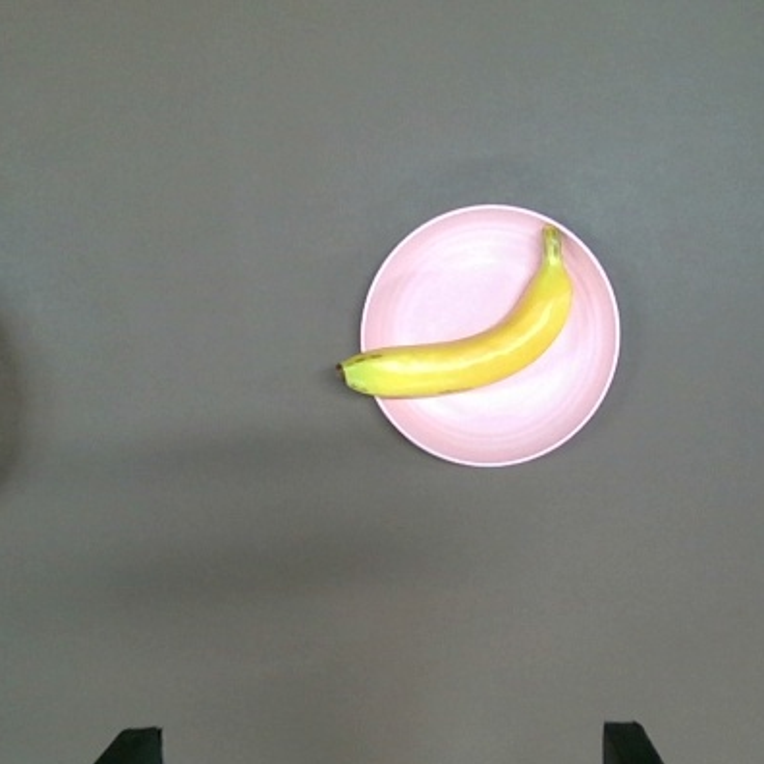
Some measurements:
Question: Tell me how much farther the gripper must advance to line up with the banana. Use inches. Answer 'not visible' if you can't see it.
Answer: around 16.1 inches

